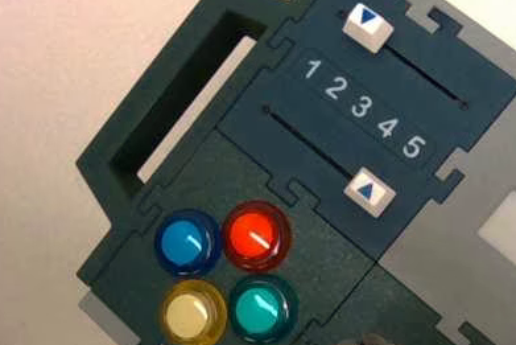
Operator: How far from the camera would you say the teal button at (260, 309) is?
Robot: 25.1 cm.
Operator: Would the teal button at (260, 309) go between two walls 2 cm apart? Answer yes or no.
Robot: No.
